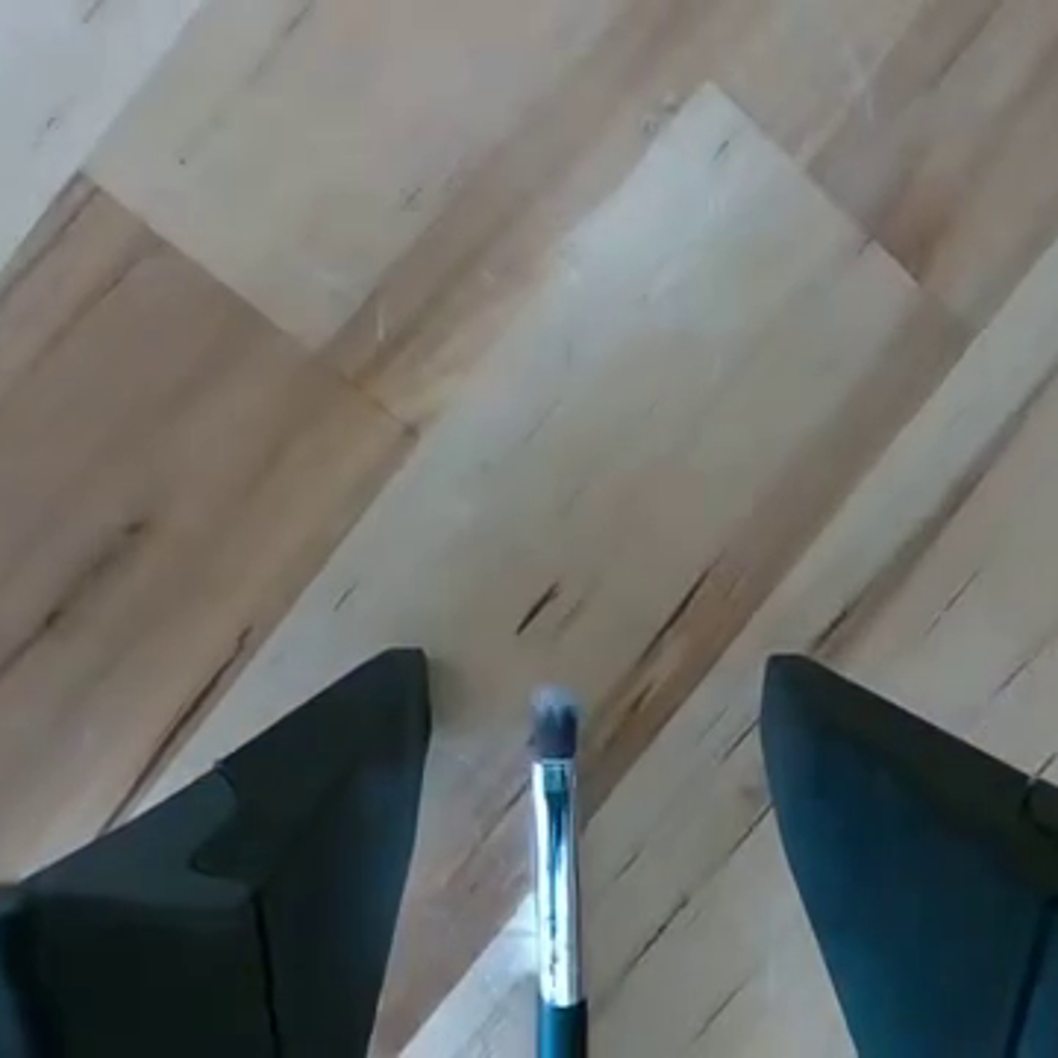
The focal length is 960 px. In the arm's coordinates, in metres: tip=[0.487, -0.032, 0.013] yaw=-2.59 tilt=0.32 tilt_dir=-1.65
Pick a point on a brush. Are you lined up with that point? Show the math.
Brush: pixel (551, 868)
Spot straight below the gripper: (608, 702)
Gap right in the picture ≈ -0.007 m
Gap up in the picture ≈ -0.021 m
Picture right, in the arm's axes = (cos(yaw), sin(yaw)) = (cos(-2.59), sin(-2.59)) = (-0.852, -0.524)
Picture up, in the arm's axes = (-sin(yaw), cos(yaw)) = (0.524, -0.852)
Move = gap right × picture right + gap up × picture up = -0.007 × (-0.852, -0.524) + (-0.021) × (0.524, -0.852) = (-0.005, 0.022) m
New position = tip + move = (0.487, -0.032) + (-0.005, 0.022) = (0.482, -0.010) m
Distance to move = √((-0.005)² + 0.022²) = 0.023 m
Lined up (within 0.02 m)? 0.023 ≥ 0.02, so no
